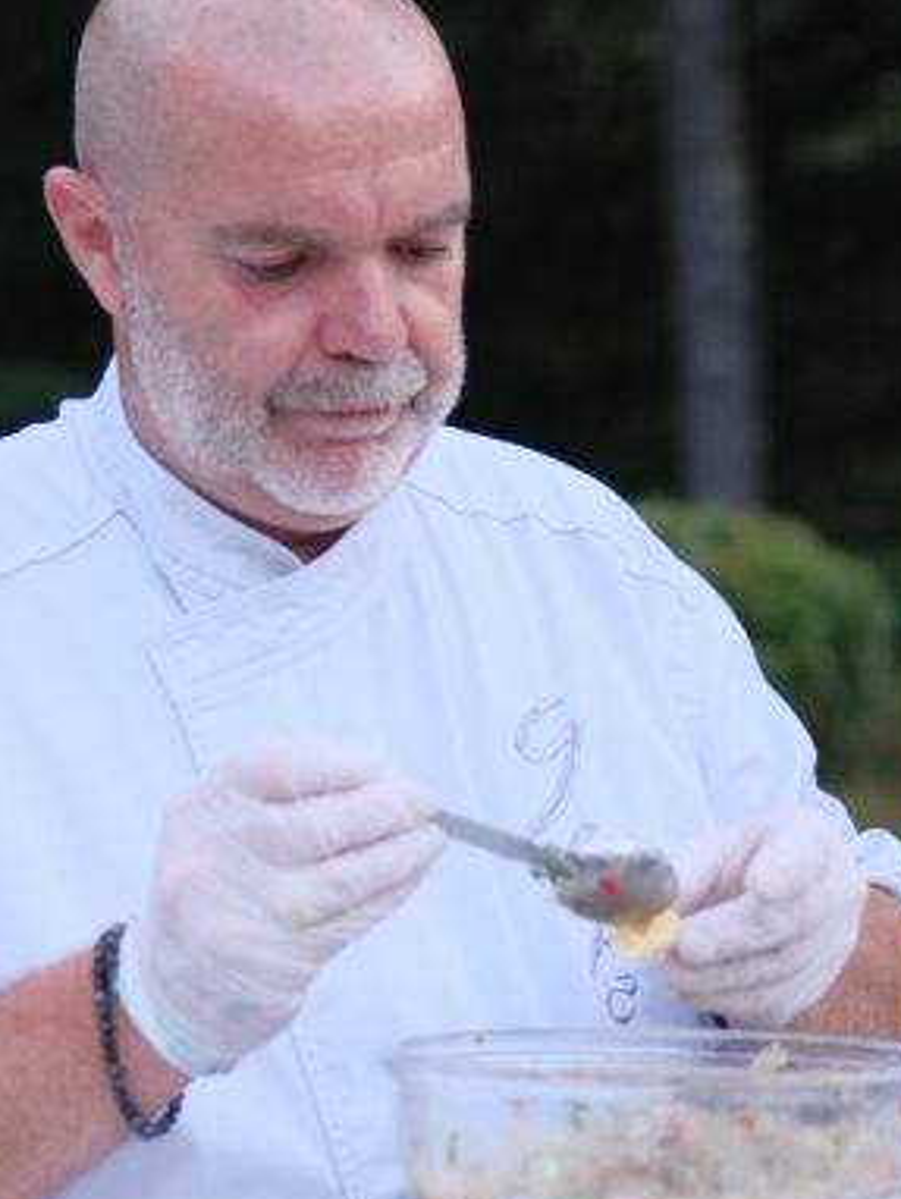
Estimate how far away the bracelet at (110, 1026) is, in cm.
144.0
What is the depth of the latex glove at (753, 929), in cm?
153.0
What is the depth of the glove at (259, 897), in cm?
143.0
